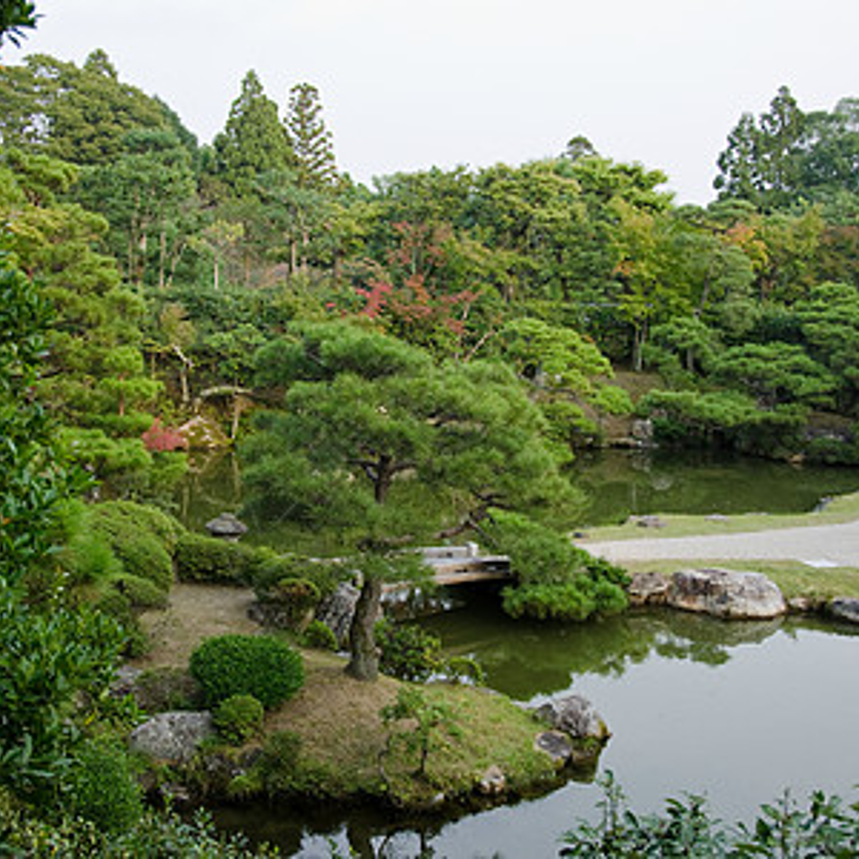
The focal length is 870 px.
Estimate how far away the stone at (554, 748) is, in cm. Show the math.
Edges: (539, 733), (572, 760)
Physical size ≈ 33.4 cm
Size in pixels = √((572 − 539)² + (760 − 733)²) = 43 px
Distance from the camera = focal length × physical size / size in pixels = 870 × 33.4 / 43 = 675.8 cm
